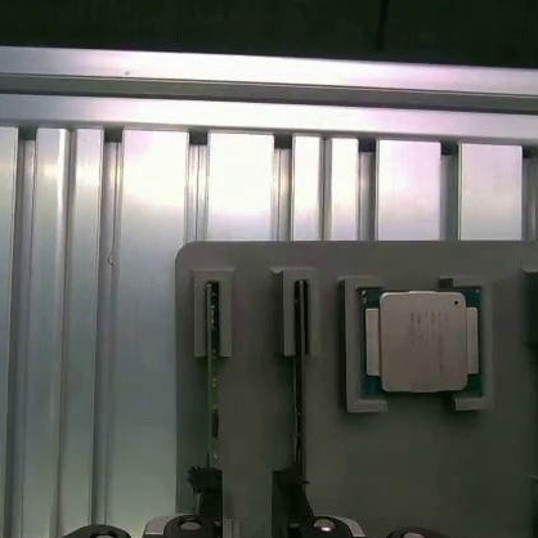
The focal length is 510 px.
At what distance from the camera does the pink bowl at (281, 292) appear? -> Pink bowl not found
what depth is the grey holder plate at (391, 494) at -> Approximately 22.6 centimeters
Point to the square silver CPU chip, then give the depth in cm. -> (420, 344), 21.5 centimeters
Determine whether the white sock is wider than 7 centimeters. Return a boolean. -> Can't see any white sock
